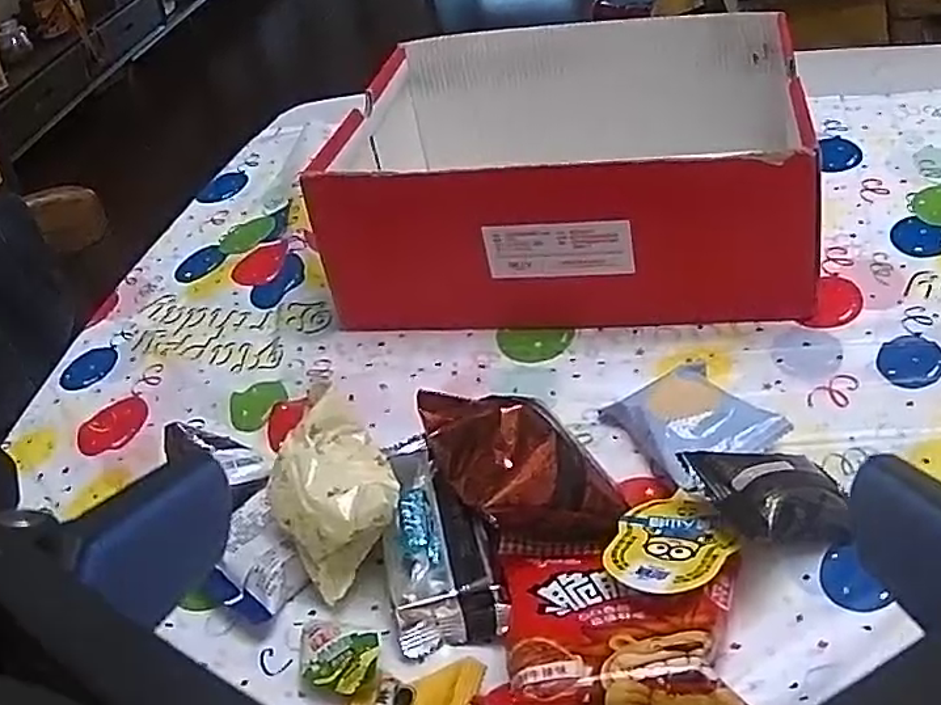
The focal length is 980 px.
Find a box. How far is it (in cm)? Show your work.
Pixel: (582, 173)
Edge pixels: (303, 191), (816, 163)
Size in pixels = √((816 - 303)² + (191 - 163)²) = 514 px
Physical size ≈ 27.7 cm
Distance = focal length × physical size / size in pixels = 980 × 27.7 / 514 = 52.8 cm
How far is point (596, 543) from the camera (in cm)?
40.1
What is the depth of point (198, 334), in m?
0.609
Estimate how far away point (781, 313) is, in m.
0.536
